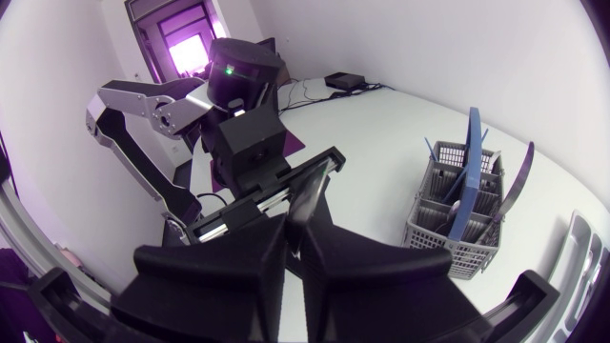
Determine the distance from the point at (186, 153) to the point at (150, 22). Report lengths in metres.
Answer: 2.95m.
Find out if the point at (169, 147) is farther than 6m from the camera
Answer: No.
I'm wondering how far the point at (470, 70) is from the point at (169, 147). Report lengths in metres.
Answer: 3.07m.
Is it the case that the point at (150, 22) lies farther from the camera than the point at (138, 140)?
Answer: Yes.
The point at (186, 153) — depth (metres)?
Answer: 2.71m.
Is it the case that the point at (276, 11) lies farther from the camera than the point at (470, 70)?
Answer: Yes.
